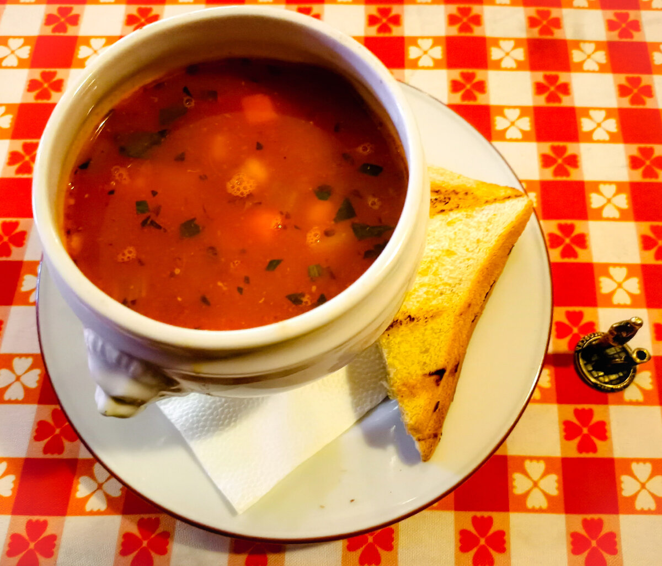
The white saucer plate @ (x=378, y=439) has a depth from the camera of 329 mm.
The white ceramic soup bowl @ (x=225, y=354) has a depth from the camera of 245 mm.
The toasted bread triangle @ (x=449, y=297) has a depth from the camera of 337 mm.
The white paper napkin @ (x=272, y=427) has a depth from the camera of 329 mm.
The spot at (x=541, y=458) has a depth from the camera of 358 mm.
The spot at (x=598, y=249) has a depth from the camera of 391 mm.
